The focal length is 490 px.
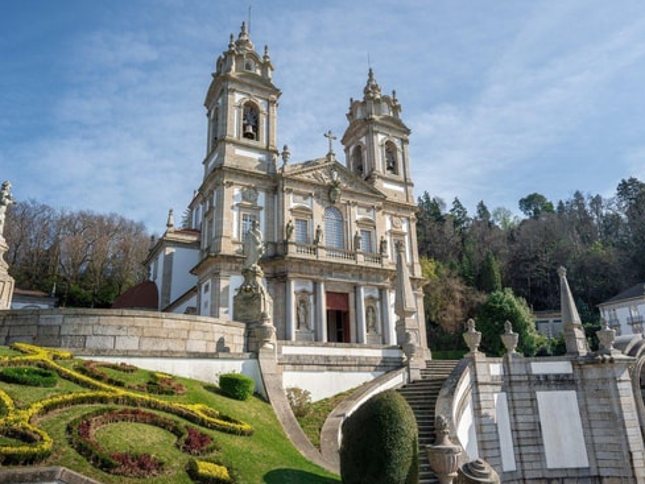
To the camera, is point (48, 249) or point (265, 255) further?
point (48, 249)

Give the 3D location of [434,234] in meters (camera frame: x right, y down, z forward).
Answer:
(15.59, -1.10, 67.77)

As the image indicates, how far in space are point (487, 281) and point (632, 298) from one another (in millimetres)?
16295

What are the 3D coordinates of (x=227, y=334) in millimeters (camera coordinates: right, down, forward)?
(-2846, 2767, 14593)

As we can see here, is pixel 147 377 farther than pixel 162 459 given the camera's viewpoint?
Yes

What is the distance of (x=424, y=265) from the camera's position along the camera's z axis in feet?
158

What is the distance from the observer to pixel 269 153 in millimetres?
32848

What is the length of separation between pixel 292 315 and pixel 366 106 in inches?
783

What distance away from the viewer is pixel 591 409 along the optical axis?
607 inches

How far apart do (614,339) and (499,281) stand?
122ft

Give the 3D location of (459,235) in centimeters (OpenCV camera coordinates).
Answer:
(1944, -93, 6907)

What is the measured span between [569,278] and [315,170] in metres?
46.1

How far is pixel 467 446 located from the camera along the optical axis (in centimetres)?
1401

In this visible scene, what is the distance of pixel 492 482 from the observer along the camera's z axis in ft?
37.0

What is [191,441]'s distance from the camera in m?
8.80

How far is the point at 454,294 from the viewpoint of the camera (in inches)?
1861

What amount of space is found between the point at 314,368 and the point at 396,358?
12.2 feet

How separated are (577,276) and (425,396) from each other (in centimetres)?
5726

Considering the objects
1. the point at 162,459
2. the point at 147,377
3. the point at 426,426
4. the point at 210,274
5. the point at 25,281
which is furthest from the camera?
the point at 25,281

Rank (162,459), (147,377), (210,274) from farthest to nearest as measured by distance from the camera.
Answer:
1. (210,274)
2. (147,377)
3. (162,459)

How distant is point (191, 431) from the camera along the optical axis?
914 cm

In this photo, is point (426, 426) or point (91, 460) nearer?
point (91, 460)

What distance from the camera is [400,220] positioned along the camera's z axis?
36533 mm
